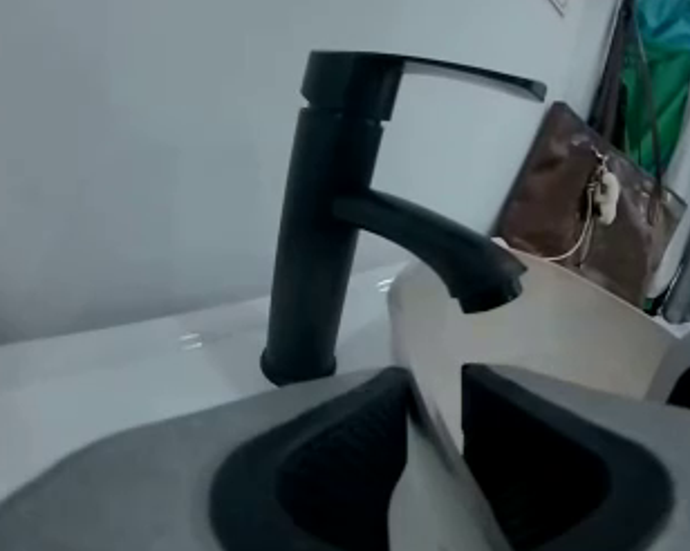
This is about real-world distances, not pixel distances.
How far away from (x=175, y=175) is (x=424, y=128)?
0.228 metres

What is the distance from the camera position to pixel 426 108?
29.7cm

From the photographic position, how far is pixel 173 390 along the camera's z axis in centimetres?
18.2

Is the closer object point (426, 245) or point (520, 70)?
point (426, 245)

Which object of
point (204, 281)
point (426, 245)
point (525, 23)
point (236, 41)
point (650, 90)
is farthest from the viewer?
point (650, 90)

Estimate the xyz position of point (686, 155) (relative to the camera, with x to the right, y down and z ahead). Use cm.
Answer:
(68.3, -22.1, 43.5)

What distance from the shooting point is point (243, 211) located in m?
0.247

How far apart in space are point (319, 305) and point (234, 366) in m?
0.076

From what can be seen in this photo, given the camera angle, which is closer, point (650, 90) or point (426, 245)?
point (426, 245)

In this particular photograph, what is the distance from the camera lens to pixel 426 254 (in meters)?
0.122

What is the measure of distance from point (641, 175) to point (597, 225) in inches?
6.17

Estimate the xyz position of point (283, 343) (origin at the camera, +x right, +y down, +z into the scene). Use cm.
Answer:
(-3.2, 3.5, 18.2)

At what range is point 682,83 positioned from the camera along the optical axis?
399 millimetres

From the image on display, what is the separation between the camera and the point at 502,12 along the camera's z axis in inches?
11.00

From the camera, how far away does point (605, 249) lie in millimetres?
428

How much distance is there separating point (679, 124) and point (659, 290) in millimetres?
379

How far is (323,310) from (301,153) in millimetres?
75

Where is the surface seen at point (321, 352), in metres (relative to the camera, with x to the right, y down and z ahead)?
(-0.013, 0.041, 0.184)

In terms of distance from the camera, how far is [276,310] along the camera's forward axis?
6.96 inches

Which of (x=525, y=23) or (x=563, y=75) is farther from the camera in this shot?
(x=563, y=75)

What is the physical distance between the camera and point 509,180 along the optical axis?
452 mm

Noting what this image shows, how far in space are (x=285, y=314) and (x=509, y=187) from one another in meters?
0.427

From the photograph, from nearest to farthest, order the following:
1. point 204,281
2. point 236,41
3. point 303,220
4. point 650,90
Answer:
point 303,220, point 236,41, point 204,281, point 650,90
